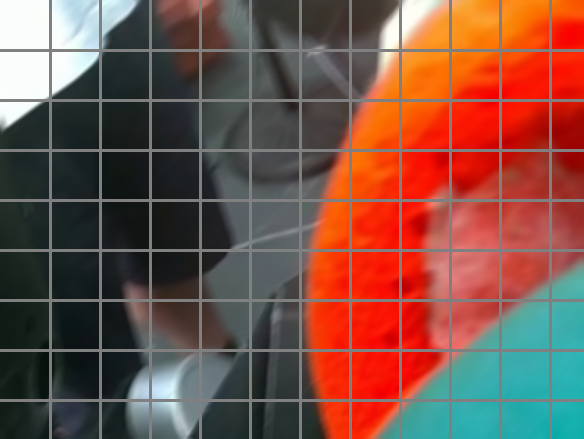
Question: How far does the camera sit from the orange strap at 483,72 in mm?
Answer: 54

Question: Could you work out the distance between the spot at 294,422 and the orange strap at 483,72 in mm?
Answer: 35

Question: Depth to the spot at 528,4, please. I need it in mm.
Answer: 51

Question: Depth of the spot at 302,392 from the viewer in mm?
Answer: 70

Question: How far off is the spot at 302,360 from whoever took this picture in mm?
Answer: 74

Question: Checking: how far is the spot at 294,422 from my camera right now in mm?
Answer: 67

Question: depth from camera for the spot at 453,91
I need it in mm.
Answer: 56

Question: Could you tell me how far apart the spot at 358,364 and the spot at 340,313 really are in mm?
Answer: 5

